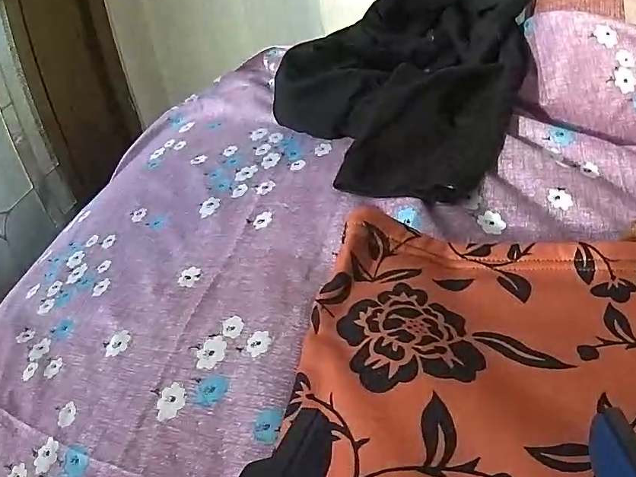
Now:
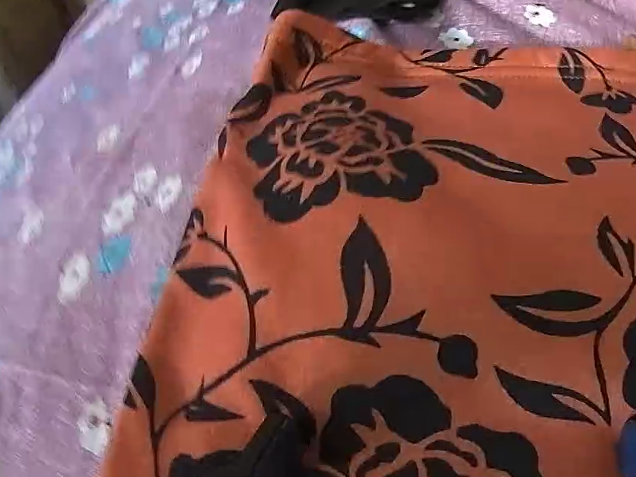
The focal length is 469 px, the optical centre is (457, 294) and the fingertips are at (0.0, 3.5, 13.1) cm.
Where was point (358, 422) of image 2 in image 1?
out of view
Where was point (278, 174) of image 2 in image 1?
[367, 353]
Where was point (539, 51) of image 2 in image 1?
[559, 245]
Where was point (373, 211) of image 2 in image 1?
[442, 387]
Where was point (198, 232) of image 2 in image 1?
[306, 393]
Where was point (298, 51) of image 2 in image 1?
[370, 243]
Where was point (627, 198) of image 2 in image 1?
[620, 377]
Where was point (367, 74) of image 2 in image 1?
[425, 268]
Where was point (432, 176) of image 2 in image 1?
[481, 363]
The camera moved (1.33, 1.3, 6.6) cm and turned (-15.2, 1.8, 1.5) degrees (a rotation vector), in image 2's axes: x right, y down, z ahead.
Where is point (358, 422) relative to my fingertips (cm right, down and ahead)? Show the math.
In image 1: out of view, so can't triangulate
Depth ≈ 11.2 cm
Right of the camera ≈ -2.5 cm
Down from the camera ≈ 3.2 cm
From the fingertips = (right, down, depth) − fingertips = (-2.5, 3.2, 11.2) − (0.0, 3.5, 13.1) = (-2.5, -0.3, -1.9) cm
If I closed now, would that point be between the fingertips? maybe
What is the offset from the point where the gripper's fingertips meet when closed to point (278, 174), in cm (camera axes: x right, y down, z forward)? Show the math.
In image 1: (367, 353)
Lens distortion: too large to triangulate
Depth ≈ 15.4 cm
Right of the camera ≈ -6.4 cm
Down from the camera ≈ -4.3 cm
From the fingertips = (right, down, depth) − fingertips = (-6.4, -4.3, 15.4) − (0.0, 3.5, 13.1) = (-6.4, -7.8, 2.3) cm
If I closed now, would that point be between the fingertips? no
